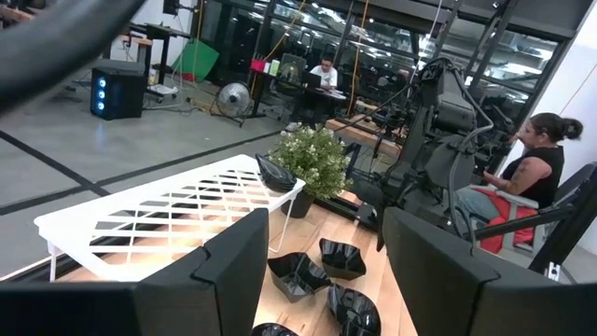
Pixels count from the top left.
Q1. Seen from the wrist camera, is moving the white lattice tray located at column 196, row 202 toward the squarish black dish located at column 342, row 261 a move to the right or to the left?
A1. right

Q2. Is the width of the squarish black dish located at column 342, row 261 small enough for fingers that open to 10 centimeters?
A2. yes

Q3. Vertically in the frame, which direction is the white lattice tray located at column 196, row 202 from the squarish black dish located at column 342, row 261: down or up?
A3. up

